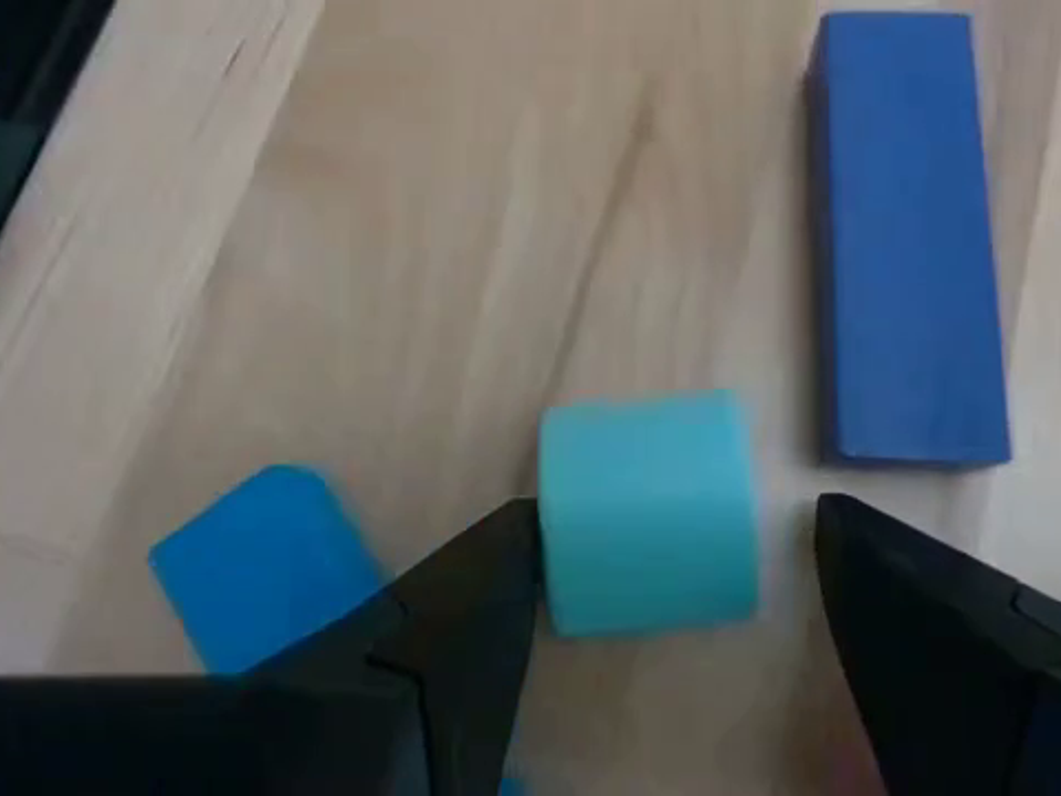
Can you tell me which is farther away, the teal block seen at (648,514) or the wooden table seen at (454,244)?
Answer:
The wooden table.
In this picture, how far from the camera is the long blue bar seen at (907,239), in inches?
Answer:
4.3in.
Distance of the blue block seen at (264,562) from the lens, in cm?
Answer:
10.2cm.
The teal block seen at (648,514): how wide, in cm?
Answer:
2.9cm.
